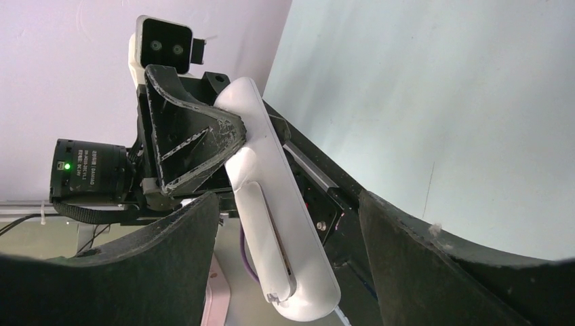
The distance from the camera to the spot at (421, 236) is 9 centimeters.
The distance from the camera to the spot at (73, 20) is 49 centimeters.
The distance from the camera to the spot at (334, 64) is 44 centimeters.
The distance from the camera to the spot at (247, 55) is 64 centimeters.
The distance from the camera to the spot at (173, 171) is 20 centimeters.
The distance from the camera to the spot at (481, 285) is 6 centimeters.
